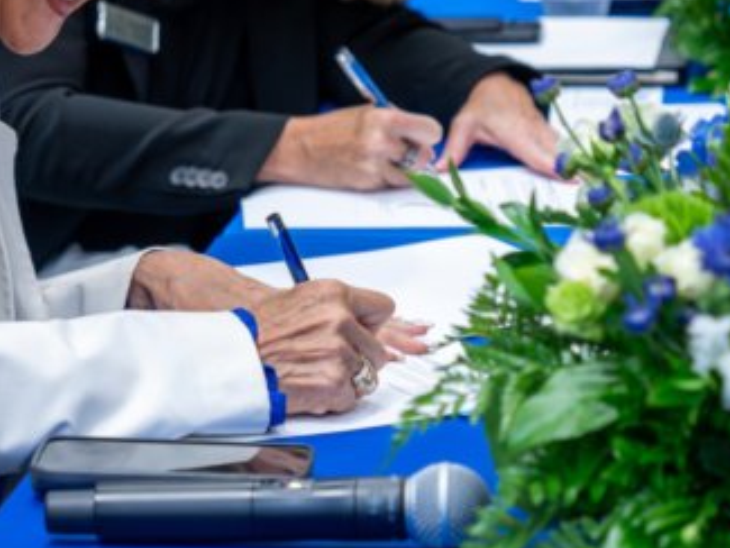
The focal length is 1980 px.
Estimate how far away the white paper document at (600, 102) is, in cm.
277.9
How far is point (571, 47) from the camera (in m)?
3.13
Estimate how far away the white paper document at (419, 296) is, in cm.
205.5
